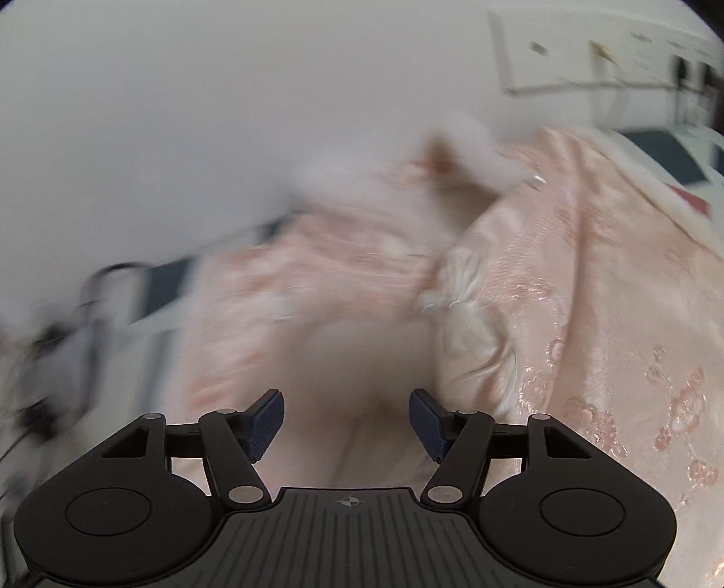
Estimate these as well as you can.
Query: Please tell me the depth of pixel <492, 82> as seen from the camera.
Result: The camera is 9.6 inches from pixel <492, 82>.
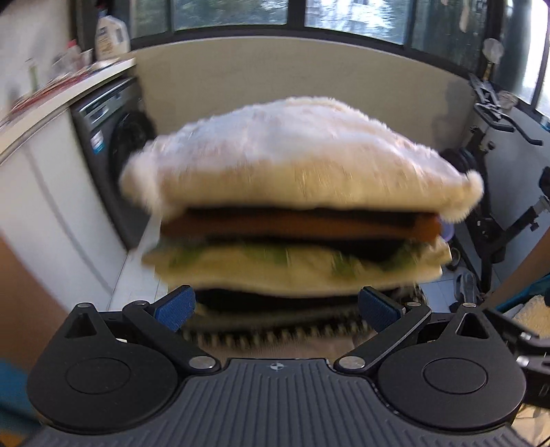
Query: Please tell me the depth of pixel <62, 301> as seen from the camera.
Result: The camera is 27.4 inches from pixel <62, 301>.
